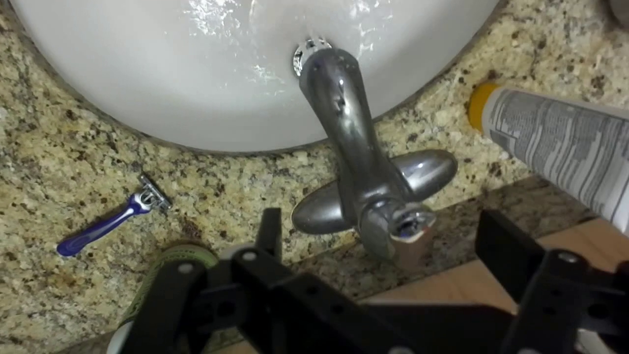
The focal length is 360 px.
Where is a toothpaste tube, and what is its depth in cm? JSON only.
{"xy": [555, 142], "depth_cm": 21.0}
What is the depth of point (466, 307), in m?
0.10
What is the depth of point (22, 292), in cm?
36.2
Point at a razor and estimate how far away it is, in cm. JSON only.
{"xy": [101, 229], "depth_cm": 31.1}
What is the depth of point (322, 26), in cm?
28.9
